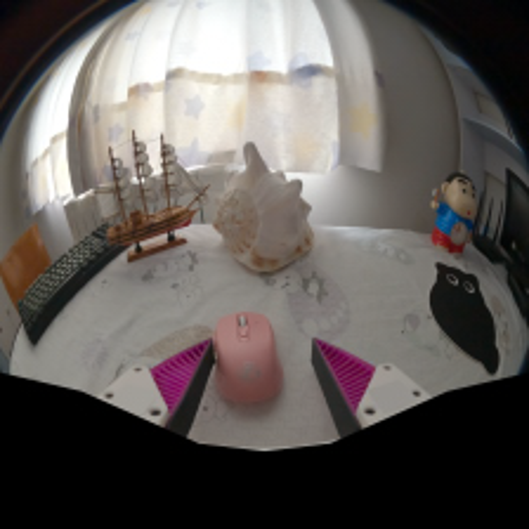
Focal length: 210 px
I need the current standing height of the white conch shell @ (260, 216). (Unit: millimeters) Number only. 159
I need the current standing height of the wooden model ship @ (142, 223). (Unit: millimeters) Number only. 197
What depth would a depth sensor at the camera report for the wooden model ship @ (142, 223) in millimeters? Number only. 326
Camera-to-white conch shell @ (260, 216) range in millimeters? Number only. 303
